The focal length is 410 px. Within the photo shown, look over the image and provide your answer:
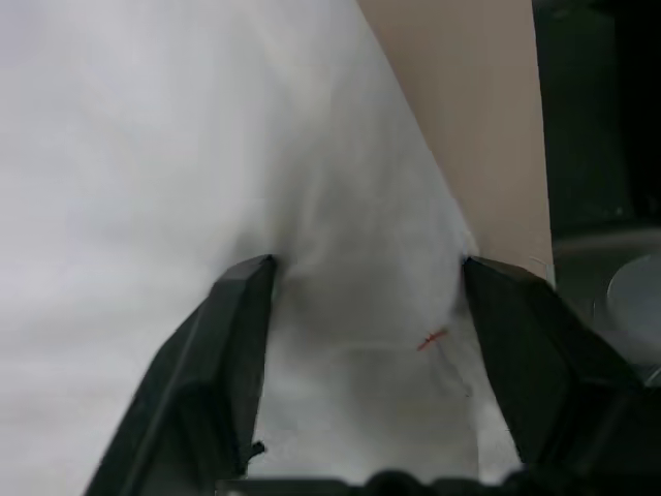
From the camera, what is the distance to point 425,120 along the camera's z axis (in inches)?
3.97

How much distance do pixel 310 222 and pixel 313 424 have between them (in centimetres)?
5.1

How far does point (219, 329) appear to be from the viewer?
0.069 metres

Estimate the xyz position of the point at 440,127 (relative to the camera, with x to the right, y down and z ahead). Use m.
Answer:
(0.028, -0.030, 0.102)

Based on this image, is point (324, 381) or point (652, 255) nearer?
point (324, 381)

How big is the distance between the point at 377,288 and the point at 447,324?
0.021 m

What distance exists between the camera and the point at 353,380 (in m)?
0.103

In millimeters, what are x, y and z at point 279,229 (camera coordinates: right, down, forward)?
(-11, -4, 96)

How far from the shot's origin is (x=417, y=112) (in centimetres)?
10.0

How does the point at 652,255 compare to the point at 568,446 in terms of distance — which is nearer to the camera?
the point at 568,446

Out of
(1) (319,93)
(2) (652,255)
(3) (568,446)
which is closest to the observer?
(3) (568,446)

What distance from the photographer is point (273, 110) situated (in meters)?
0.091

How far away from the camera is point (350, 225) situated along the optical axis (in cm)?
9.7

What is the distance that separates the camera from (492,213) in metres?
0.106

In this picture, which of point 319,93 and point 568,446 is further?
point 319,93

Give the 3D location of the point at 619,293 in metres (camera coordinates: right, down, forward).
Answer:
(0.188, 0.031, 0.260)

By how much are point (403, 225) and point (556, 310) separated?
0.127 ft

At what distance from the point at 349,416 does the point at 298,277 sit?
0.127 feet

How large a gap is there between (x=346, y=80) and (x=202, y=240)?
0.050 m

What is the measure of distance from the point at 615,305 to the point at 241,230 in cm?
26.9

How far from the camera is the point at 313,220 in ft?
0.315

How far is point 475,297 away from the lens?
9.9 cm

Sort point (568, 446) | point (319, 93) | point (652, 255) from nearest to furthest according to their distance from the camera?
point (568, 446) → point (319, 93) → point (652, 255)
